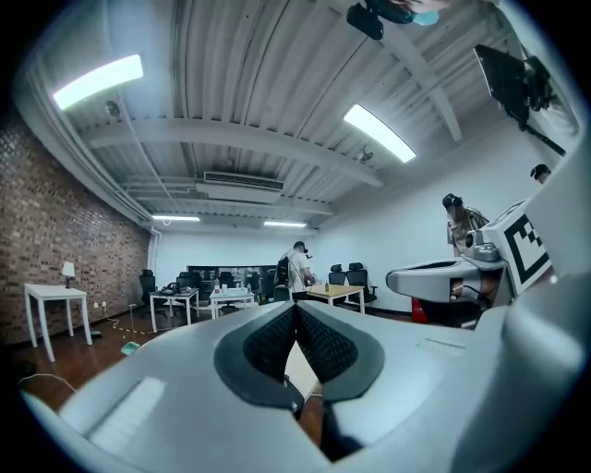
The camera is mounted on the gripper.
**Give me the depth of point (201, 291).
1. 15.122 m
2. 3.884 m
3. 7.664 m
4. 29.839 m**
2

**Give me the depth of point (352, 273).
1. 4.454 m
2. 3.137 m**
2

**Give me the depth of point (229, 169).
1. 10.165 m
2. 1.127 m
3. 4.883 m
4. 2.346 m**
4

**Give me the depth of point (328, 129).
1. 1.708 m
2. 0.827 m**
1

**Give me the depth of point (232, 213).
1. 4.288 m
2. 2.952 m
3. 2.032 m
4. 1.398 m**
1

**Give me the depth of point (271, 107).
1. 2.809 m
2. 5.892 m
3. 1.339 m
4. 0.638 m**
3

